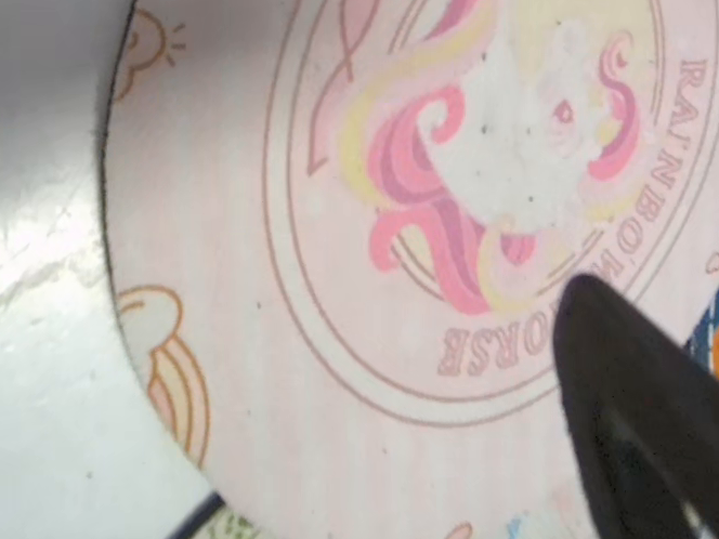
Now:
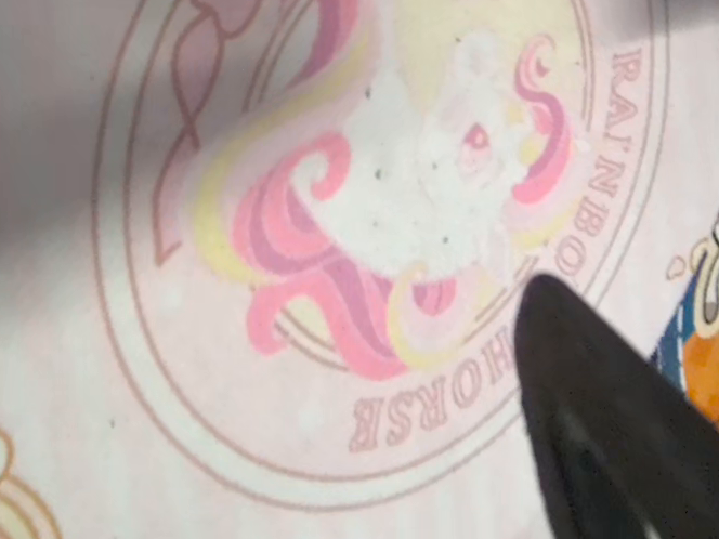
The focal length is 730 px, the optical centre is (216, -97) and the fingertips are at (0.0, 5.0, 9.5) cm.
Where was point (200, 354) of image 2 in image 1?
[331, 260]
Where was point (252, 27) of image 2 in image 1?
out of view
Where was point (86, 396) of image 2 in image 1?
[241, 277]
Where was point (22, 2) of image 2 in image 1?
out of view
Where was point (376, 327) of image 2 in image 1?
[469, 266]
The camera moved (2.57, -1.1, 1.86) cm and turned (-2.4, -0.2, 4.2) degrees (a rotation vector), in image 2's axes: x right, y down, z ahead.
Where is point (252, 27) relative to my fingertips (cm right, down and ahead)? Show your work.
Match in image 1: out of view, so can't triangulate
Estimated depth ≈ 11.2 cm
Right of the camera = (x - centre x) * depth / focal length = (252 - 216) * 11.2 / 730 = 0.6 cm
Down from the camera = (y - centre y) * depth / focal length = (27 - (-97)) * 11.2 / 730 = 1.9 cm
From the fingertips = (right, down, depth) - fingertips = (0.6, 1.9, 11.2) - (0.0, 5.0, 9.5) = (0.6, -3.1, 1.7) cm
If I closed now, would that point be between the fingertips? no
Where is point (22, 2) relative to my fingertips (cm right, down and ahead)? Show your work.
Match in image 1: out of view, so can't triangulate
Estimated depth ≈ 9.6 cm
Right of the camera = (x - centre x) * depth / focal length = (22 - 216) * 9.6 / 730 = -2.6 cm
Down from the camera = (y - centre y) * depth / focal length = (2 - (-97)) * 9.6 / 730 = 1.3 cm
From the fingertips = (right, down, depth) - fingertips = (-2.6, 1.3, 9.6) - (0.0, 5.0, 9.5) = (-2.6, -3.7, 0.1) cm
If I closed now, would that point be between the fingertips? no
